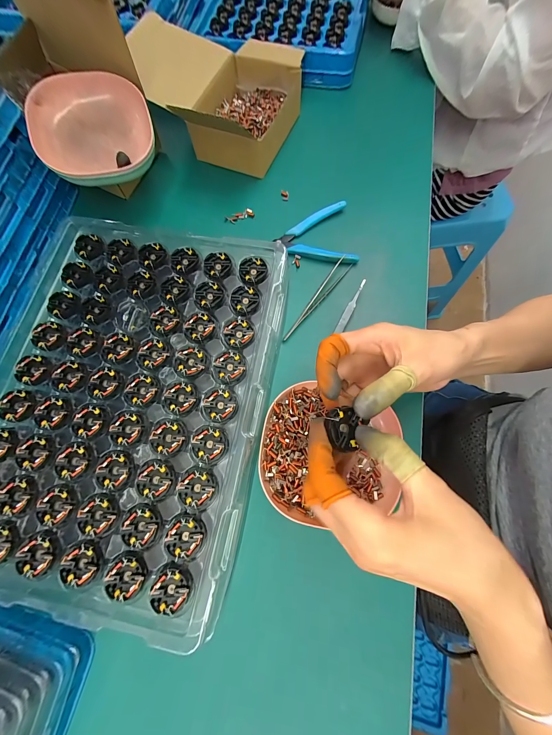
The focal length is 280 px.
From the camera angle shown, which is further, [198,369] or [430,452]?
[430,452]

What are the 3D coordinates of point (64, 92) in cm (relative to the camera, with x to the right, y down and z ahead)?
(-26.3, -34.3, 34.6)

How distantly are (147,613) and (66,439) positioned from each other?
0.17 meters

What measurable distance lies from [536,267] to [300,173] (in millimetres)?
782

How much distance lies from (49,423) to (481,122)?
0.75 metres

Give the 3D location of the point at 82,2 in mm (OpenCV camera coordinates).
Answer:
(-197, -374, 284)

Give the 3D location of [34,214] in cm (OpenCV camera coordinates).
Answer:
(-31.0, -19.7, 35.8)

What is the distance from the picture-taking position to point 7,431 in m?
0.27

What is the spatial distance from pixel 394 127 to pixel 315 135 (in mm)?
140

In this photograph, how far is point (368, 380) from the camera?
0.821 ft

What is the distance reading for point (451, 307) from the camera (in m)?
1.12

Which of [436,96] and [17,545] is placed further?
[436,96]

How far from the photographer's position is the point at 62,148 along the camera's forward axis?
1.131 feet

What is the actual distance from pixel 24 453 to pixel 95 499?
0.09 m

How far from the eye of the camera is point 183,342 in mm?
290

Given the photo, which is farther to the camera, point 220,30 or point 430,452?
point 220,30

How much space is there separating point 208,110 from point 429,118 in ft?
1.26

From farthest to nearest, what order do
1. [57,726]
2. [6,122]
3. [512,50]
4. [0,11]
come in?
[0,11] → [512,50] → [6,122] → [57,726]

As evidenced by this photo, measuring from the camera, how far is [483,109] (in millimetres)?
425

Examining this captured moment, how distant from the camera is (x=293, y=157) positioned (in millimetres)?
530

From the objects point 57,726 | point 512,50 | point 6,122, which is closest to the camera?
point 57,726

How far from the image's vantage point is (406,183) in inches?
20.88

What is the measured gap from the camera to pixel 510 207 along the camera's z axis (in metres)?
0.68
